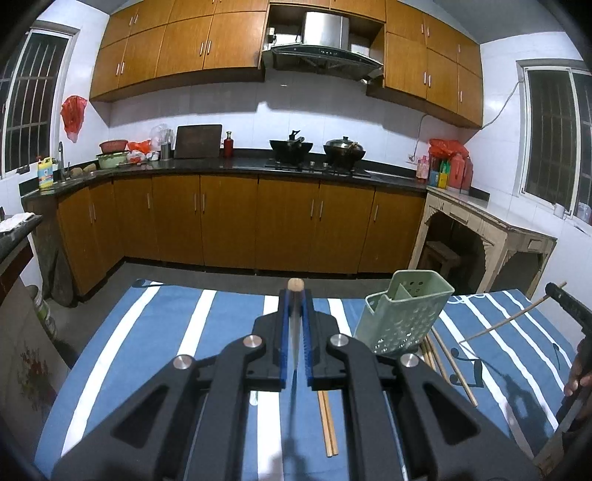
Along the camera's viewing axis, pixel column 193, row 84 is 1.459 m out.
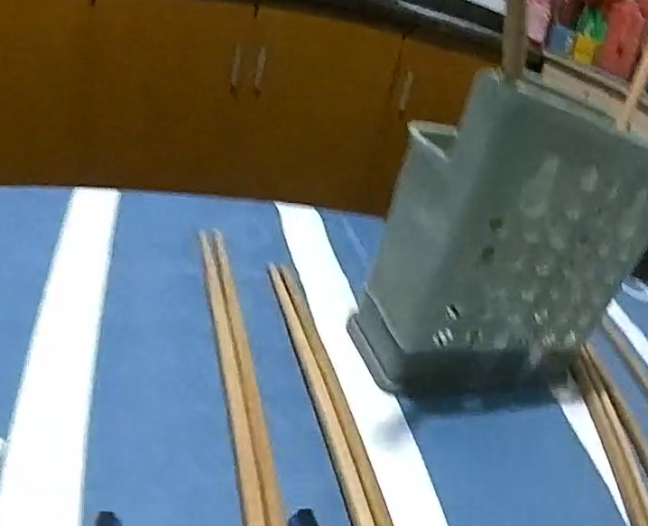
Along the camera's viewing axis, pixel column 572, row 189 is 0.205 m out.
